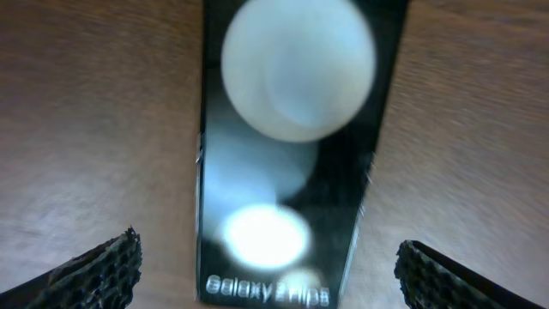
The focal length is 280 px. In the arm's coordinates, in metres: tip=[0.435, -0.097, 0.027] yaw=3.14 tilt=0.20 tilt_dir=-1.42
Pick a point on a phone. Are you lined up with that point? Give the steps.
Phone: at (280, 189)
Where the gripper would land: (275, 210)
Gap right in the image ~ 0.002 m
Gap up in the image ~ 0.010 m
Image right, in the arm's axes = (cos(yaw), sin(yaw)) = (cos(3.14), sin(3.14)) = (-1.000, 0.002)
Image up, in the arm's axes = (-sin(yaw), cos(yaw)) = (-0.002, -1.000)
Move = gap right * image right + gap up * image up = 0.002 * (-1.000, 0.002) + 0.010 * (-0.002, -1.000) = (-0.002, -0.010) m
Goal = tip + move = (0.435, -0.097) + (-0.002, -0.010) = (0.433, -0.107) m
Length of the move = sqrt((-0.002)**2 + (-0.010)**2) = 0.010 m
Lined up (within 0.02 m)? 0.010 < 0.02, so yes
